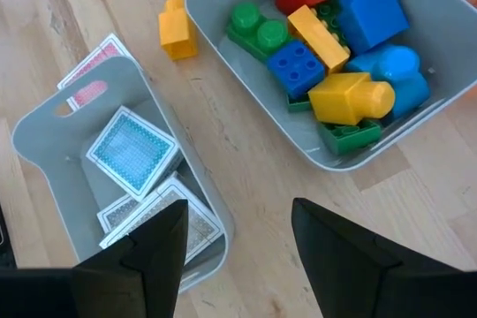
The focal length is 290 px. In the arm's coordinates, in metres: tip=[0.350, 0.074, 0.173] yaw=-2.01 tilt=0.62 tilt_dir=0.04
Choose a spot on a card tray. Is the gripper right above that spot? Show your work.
Card tray: pixel (43, 140)
Spot straight below the gripper: (278, 213)
Offset right in the picture ≈ -0.215 m
Offset up in the picture ≈ 0.067 m
Picture right, in the arm's axes = (cos(yaw), sin(yaw)) = (cos(-2.01), sin(-2.01)) = (-0.425, -0.905)
Picture up, in the arm's axes = (-sin(yaw), cos(yaw)) = (0.905, -0.425)
Move = offset right × picture right + offset up × picture up = -0.215 × (-0.425, -0.905) + 0.067 × (0.905, -0.425) = (0.152, 0.166) m
Target = tip + move = (0.350, 0.074) + (0.152, 0.166) = (0.502, 0.240) m
Length of the move = √(0.152² + 0.166²) = 0.225 m
Lined up (within 0.02 m)? 0.225 ≥ 0.02, so no
